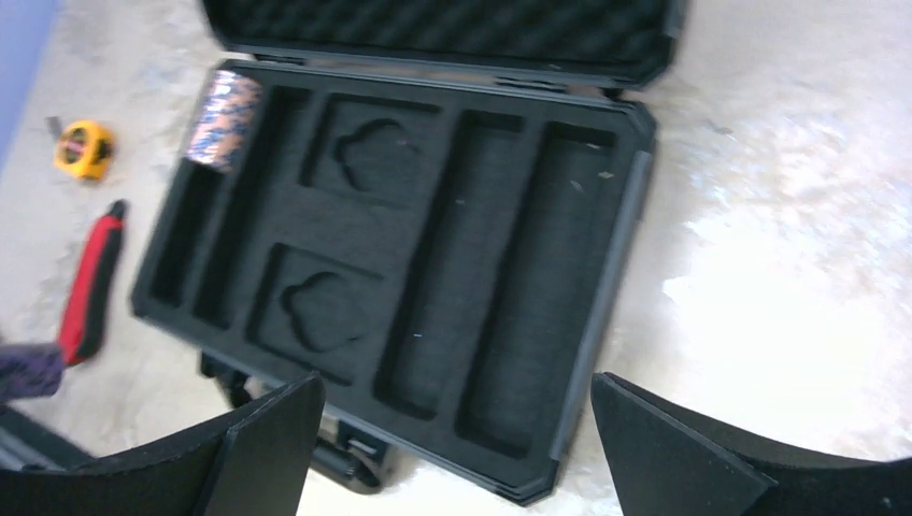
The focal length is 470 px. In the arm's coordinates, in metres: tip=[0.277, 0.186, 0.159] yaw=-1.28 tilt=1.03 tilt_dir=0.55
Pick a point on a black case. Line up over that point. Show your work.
Black case: at (397, 258)
Spot straight below the gripper: (541, 378)
Gap right in the picture ≈ -0.075 m
Gap up in the picture ≈ 0.068 m
Picture right, in the arm's axes = (cos(yaw), sin(yaw)) = (cos(-1.28), sin(-1.28)) = (0.287, -0.958)
Picture up, in the arm's axes = (-sin(yaw), cos(yaw)) = (0.958, 0.287)
Move = gap right × picture right + gap up × picture up = -0.075 × (0.287, -0.958) + 0.068 × (0.958, 0.287) = (0.044, 0.091) m
Goal = tip + move = (0.277, 0.186) + (0.044, 0.091) = (0.321, 0.277) m
Length of the move = √(0.044² + 0.091²) = 0.101 m
Lined up already (within 0.02 m)? 0.101 ≥ 0.02, so no
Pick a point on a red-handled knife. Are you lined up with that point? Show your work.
Red-handled knife: at (81, 338)
Spot straight below the gripper: (541, 378)
Gap right in the picture ≈ -0.417 m
Gap up in the picture ≈ 0.037 m
Picture right, in the arm's axes = (cos(yaw), sin(yaw)) = (cos(-1.28), sin(-1.28)) = (0.287, -0.958)
Picture up, in the arm's axes = (-sin(yaw), cos(yaw)) = (0.958, 0.287)
Move = gap right × picture right + gap up × picture up = -0.417 × (0.287, -0.958) + 0.037 × (0.958, 0.287) = (-0.084, 0.410) m
Goal = tip + move = (0.277, 0.186) + (-0.084, 0.410) = (0.193, 0.596) m
Length of the move = √((-0.084)² + 0.410²) = 0.419 m
Lined up (within 0.02 m)? 0.419 ≥ 0.02, so no
